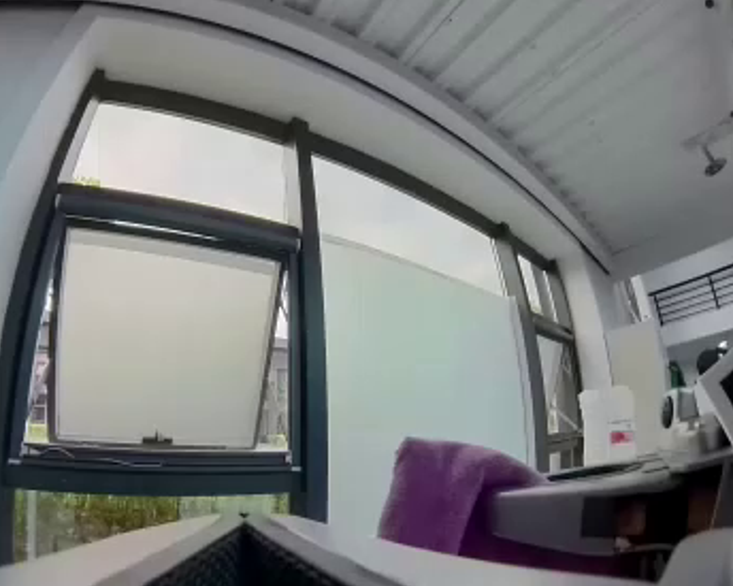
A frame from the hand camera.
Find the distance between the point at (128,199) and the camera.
837 mm
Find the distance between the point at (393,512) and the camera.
167 mm
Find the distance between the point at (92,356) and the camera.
793 mm
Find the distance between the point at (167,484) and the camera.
619 mm
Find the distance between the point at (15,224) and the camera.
503 mm
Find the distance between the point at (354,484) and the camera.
1048 mm
